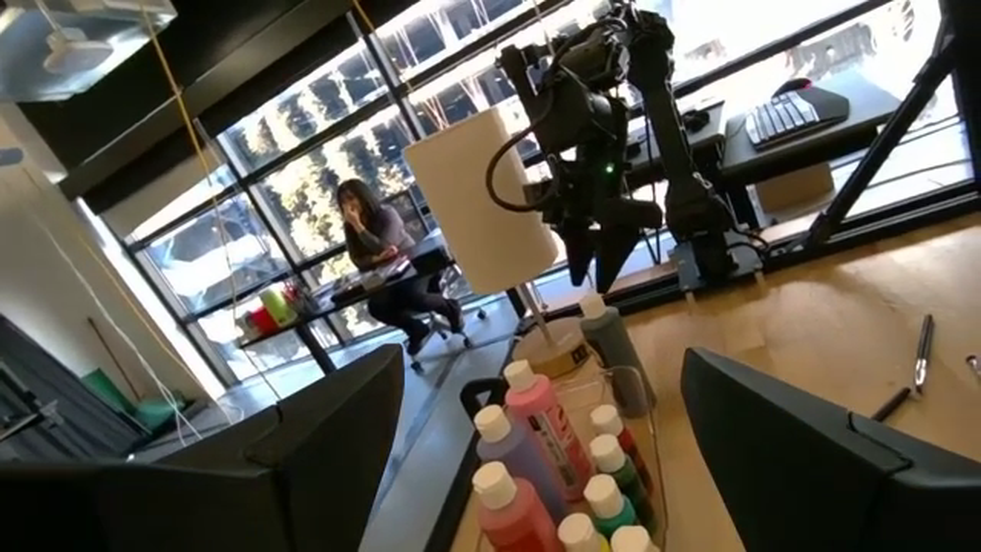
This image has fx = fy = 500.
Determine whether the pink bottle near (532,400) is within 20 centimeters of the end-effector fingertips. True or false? false
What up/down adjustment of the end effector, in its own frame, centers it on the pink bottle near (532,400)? down 22.6 centimeters
